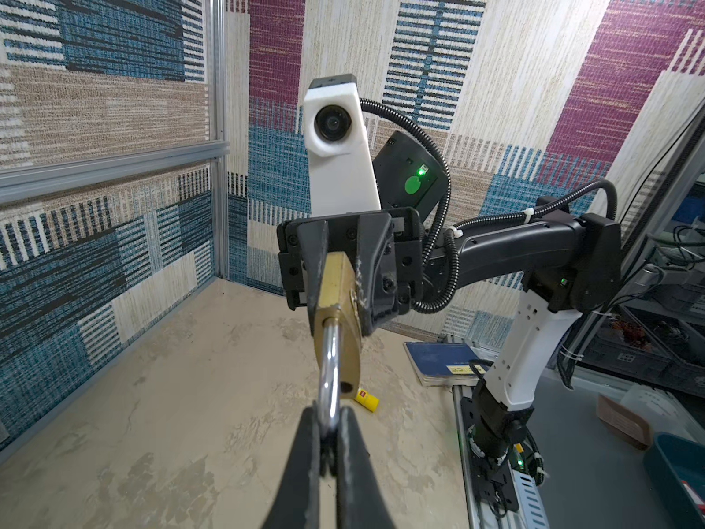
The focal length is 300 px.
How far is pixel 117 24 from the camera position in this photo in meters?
0.454

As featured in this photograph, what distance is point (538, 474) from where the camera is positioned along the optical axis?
1.920ft

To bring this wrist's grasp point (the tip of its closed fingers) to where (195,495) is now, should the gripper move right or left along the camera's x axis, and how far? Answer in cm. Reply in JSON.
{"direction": "left", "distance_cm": 22.9}

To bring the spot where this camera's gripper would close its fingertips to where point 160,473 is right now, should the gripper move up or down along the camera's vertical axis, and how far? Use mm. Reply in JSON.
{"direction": "down", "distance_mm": 257}

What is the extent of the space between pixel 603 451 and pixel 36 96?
115.2 cm

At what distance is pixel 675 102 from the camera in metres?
0.585

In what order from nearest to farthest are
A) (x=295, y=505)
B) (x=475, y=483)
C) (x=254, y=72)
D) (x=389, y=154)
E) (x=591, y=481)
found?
(x=295, y=505)
(x=389, y=154)
(x=475, y=483)
(x=591, y=481)
(x=254, y=72)

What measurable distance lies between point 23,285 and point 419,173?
60.2 cm

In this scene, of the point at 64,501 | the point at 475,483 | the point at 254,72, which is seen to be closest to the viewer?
the point at 64,501

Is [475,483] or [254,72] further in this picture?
[254,72]

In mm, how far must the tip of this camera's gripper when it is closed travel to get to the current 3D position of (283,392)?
577

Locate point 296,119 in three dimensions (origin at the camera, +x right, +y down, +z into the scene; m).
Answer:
(-0.141, -0.338, 0.720)

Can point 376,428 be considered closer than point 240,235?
Yes

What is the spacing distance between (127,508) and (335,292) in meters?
0.530

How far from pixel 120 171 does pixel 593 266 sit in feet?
2.323

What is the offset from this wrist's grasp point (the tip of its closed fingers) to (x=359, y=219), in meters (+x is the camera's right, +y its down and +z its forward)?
(0.011, -0.075, 0.093)

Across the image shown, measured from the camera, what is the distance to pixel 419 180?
0.264 metres

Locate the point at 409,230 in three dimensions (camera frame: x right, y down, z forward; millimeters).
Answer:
(39, -23, 214)

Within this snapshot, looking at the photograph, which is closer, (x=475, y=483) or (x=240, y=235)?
(x=475, y=483)

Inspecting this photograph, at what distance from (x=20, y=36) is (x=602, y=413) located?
1221mm

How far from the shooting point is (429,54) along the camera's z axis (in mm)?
612

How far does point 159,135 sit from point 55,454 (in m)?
0.561

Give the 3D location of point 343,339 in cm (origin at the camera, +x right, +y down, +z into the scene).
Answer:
(-0.4, 2.6, 11.0)

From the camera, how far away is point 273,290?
0.961 metres

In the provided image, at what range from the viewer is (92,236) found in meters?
0.517

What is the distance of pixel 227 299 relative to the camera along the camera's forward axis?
828mm

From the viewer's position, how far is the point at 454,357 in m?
0.793
